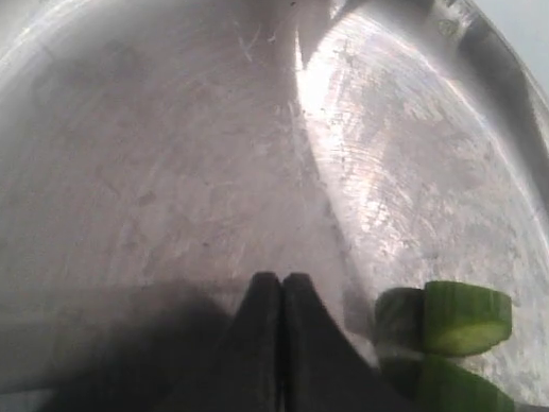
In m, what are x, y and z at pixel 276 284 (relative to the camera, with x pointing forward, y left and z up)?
(0.111, 0.000, -0.016)

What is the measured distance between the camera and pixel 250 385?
0.075 meters

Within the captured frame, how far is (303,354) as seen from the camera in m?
0.084

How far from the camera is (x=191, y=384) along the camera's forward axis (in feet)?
0.249

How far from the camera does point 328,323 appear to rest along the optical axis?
9.4 centimetres

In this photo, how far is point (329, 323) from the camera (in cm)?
9.4

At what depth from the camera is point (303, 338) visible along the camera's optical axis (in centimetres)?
8.9

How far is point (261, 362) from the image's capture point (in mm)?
82

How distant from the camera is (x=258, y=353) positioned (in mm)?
84

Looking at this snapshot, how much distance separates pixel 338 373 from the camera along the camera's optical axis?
0.259 ft

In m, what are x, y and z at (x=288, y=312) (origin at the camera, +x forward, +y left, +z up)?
(0.099, -0.003, -0.020)
